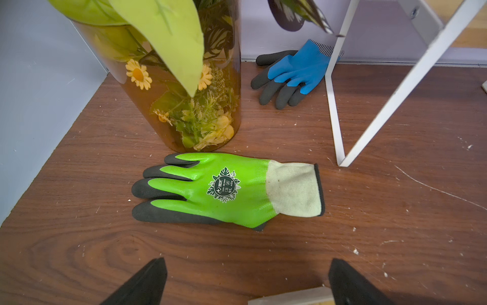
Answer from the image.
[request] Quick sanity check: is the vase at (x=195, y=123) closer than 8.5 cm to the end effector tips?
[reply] No.
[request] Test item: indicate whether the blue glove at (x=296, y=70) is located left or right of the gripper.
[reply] Right.
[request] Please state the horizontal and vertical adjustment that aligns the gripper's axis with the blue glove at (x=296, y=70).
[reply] Right by 10.0 cm, up by 8.8 cm.
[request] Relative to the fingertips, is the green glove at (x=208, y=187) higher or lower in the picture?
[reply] Higher.
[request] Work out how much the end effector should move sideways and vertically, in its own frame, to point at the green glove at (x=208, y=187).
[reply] Left by 4.4 cm, down by 3.8 cm.
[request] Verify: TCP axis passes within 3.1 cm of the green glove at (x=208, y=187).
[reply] No.
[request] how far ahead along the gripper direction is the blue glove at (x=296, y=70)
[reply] 29.2 cm.
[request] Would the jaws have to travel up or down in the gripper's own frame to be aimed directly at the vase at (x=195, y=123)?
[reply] Up.
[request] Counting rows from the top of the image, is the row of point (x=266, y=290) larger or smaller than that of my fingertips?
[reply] Larger.
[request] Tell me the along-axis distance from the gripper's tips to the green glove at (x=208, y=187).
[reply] 12.0 cm.
